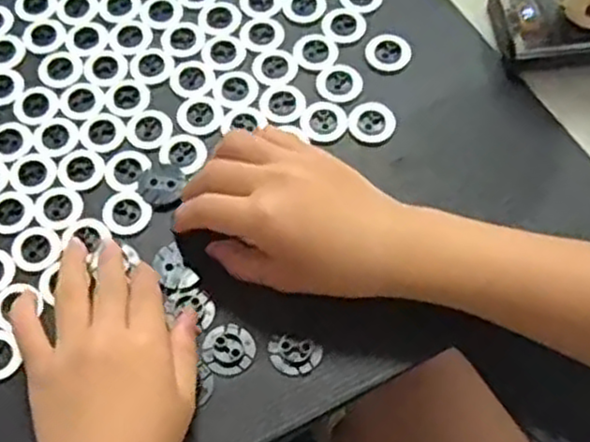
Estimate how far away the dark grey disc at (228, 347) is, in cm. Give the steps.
Edge pixels: (200, 350), (257, 350)
Actual span ≈ 3.1 cm
Span in the image = 257 − 200 = 57 px
Focal length ≈ 730 px
Depth = focal length × actual span / span in the image = 730 × 3.1 / 57 = 39.7 cm
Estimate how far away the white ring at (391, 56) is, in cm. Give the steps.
Edge pixels: (364, 52), (412, 52)
Actual span ≈ 3.1 cm
Span in the image = 412 − 364 = 48 px
Depth = focal length × actual span / span in the image = 730 × 3.1 / 48 = 47.1 cm
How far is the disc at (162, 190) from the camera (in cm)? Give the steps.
Edge pixels: (137, 182), (187, 182)
Actual span ≈ 3.0 cm
Span in the image = 187 − 137 = 50 px
Depth = focal length × actual span / span in the image = 730 × 3.0 / 50 = 43.8 cm
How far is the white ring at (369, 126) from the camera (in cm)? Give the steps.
Edge pixels: (348, 123), (396, 123)
Actual span ≈ 3.0 cm
Span in the image = 396 − 348 = 48 px
Depth = focal length × actual span / span in the image = 730 × 3.0 / 48 = 45.6 cm
